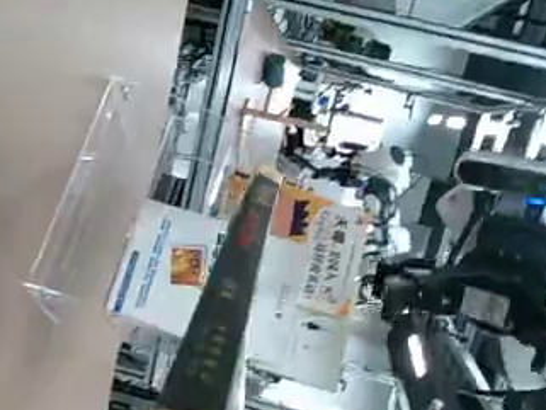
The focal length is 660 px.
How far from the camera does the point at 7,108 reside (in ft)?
2.10

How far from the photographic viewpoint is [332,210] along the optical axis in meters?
0.98

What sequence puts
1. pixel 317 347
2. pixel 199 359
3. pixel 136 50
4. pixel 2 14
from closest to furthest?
pixel 199 359 → pixel 2 14 → pixel 317 347 → pixel 136 50

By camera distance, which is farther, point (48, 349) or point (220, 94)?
point (220, 94)

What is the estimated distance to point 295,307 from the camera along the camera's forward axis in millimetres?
892

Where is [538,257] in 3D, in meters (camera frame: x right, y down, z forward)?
(0.188, 0.038, 0.478)

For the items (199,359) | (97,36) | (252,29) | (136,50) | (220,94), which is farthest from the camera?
(252,29)

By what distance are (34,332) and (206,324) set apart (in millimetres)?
763

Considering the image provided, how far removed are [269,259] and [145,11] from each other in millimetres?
406

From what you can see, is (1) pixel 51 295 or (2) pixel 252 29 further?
(2) pixel 252 29

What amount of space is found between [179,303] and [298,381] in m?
0.19

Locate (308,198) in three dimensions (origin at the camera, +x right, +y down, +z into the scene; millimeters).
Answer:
(51, -8, 977)

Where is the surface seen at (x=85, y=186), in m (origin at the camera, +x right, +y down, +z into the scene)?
(-0.257, -0.025, 0.903)

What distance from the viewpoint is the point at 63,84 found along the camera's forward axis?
0.76 meters

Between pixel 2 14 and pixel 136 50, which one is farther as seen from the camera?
pixel 136 50

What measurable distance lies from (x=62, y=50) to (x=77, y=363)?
1.750 ft

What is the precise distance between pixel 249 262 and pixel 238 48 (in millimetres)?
1718

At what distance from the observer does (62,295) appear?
899mm

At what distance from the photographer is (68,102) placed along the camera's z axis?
0.78 metres

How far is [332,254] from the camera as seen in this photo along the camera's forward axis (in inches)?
37.11

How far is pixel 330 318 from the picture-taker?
2.988ft

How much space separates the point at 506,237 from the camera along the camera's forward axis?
1.607ft

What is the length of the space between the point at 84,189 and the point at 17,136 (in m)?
0.23
